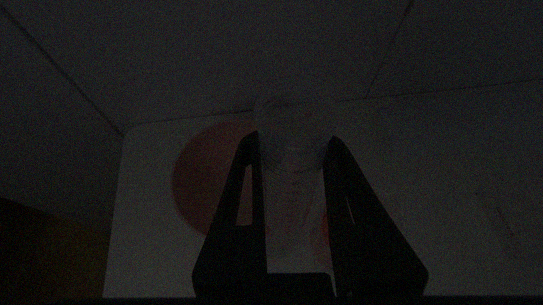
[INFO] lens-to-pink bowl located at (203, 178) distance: 0.359 m
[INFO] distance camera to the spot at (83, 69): 0.315 m
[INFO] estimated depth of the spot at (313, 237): 0.346 m
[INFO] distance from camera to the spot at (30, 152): 0.461 m
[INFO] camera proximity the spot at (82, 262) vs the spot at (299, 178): the spot at (299, 178)
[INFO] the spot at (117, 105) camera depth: 0.381 m
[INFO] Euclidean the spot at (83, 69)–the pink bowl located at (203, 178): 0.189 m
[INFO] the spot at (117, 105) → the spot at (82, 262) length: 0.984 m
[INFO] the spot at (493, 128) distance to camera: 0.415 m
